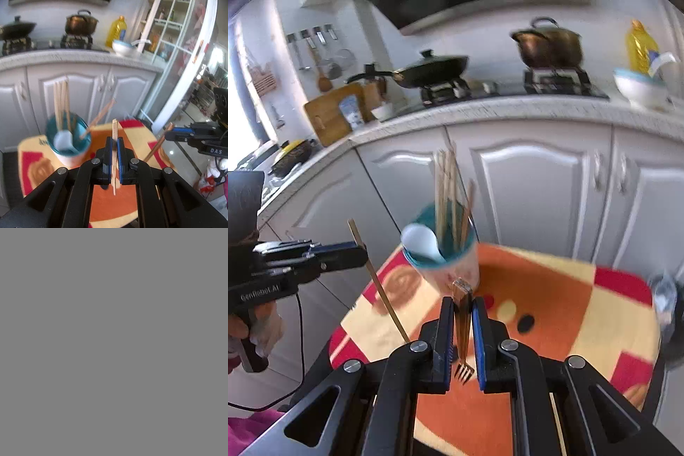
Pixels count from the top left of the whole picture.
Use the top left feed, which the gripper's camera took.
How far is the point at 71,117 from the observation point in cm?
29.8

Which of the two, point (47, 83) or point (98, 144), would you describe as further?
point (47, 83)

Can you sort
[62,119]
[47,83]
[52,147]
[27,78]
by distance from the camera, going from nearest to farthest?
1. [52,147]
2. [62,119]
3. [27,78]
4. [47,83]

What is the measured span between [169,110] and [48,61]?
0.875 meters

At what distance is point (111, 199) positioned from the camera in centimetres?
25.8

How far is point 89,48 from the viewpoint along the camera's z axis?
0.535 m

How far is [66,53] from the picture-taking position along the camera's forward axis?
0.379 metres

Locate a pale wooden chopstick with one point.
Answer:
[114,133]

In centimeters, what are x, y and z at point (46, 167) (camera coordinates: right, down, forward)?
(-22.2, 17.5, 27.1)

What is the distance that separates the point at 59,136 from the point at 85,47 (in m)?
0.558

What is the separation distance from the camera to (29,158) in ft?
0.869

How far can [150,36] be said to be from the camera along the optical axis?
0.822 meters

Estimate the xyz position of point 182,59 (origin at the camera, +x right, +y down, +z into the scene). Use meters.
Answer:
(0.558, -0.445, 0.662)

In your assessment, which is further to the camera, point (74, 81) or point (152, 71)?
point (152, 71)

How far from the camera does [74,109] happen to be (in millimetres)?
657

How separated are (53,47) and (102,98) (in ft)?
1.462

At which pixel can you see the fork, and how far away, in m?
(157, 146), 0.181 m

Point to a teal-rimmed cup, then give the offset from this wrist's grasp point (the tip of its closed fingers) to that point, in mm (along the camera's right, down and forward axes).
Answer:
(70, 159), offset (-112, 81, 114)

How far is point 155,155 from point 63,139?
38.5 centimetres

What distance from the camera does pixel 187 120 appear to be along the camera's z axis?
6.239 ft
